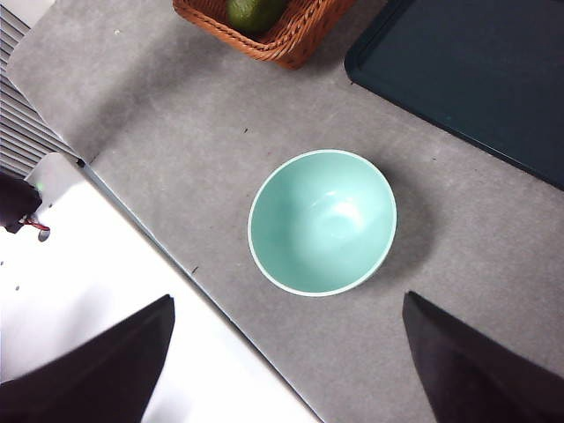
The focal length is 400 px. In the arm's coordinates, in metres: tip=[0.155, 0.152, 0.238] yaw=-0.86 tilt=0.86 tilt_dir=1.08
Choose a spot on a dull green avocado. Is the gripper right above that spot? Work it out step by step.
Dull green avocado: at (248, 15)
Spot straight below the gripper: (396, 355)
Error right in the picture ≈ -0.116 m
Error up in the picture ≈ 0.345 m
Picture right, in the arm's axes = (cos(yaw), sin(yaw)) = (cos(-0.86), sin(-0.86)) = (0.652, -0.758)
Picture up, in the arm's axes = (-sin(yaw), cos(yaw)) = (0.758, 0.652)
Move = error right × picture right + error up × picture up = -0.116 × (0.652, -0.758) + 0.345 × (0.758, 0.652) = (0.186, 0.313) m
Target = tip + move = (0.155, 0.152) + (0.186, 0.313) = (0.341, 0.465) m
Length of the move = √(0.186² + 0.313²) = 0.364 m
Lined up (within 0.02 m)? 0.364 ≥ 0.02, so no
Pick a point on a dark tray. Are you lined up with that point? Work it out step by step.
Dark tray: at (472, 66)
Spot straight below the gripper: (396, 355)
Error right in the picture ≈ 0.093 m
Error up in the picture ≈ 0.243 m
Picture right, in the arm's axes = (cos(yaw), sin(yaw)) = (cos(-0.86), sin(-0.86)) = (0.652, -0.758)
Picture up, in the arm's axes = (-sin(yaw), cos(yaw)) = (0.758, 0.652)
Move = error right × picture right + error up × picture up = 0.093 × (0.652, -0.758) + 0.243 × (0.758, 0.652) = (0.245, 0.088) m
Target = tip + move = (0.155, 0.152) + (0.245, 0.088) = (0.400, 0.240) m
Length of the move = √(0.245² + 0.088²) = 0.260 m
Lined up (within 0.02 m)? 0.260 ≥ 0.02, so no
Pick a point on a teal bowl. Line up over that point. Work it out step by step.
Teal bowl: at (322, 218)
Spot straight below the gripper: (396, 355)
Error right in the picture ≈ -0.053 m
Error up in the picture ≈ 0.117 m
Picture right, in the arm's axes = (cos(yaw), sin(yaw)) = (cos(-0.86), sin(-0.86)) = (0.652, -0.758)
Picture up, in the arm's axes = (-sin(yaw), cos(yaw)) = (0.758, 0.652)
Move = error right × picture right + error up × picture up = -0.053 × (0.652, -0.758) + 0.117 × (0.758, 0.652) = (0.054, 0.116) m
Target = tip + move = (0.155, 0.152) + (0.054, 0.116) = (0.209, 0.268) m
Length of the move = √(0.054² + 0.116²) = 0.128 m
Lined up before moving (within 0.02 m)? 0.128 ≥ 0.02, so no
